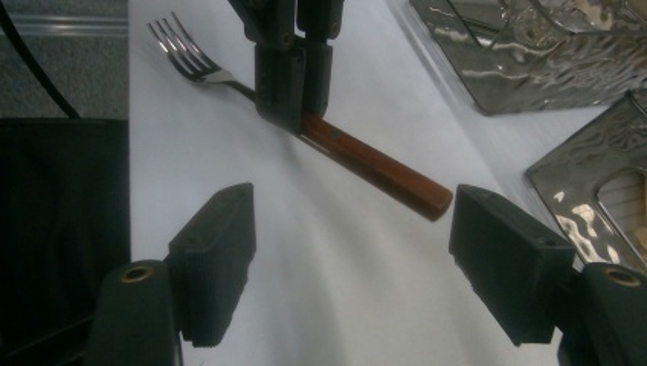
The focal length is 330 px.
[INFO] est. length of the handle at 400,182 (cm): 7.6
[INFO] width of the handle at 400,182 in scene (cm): 1.4
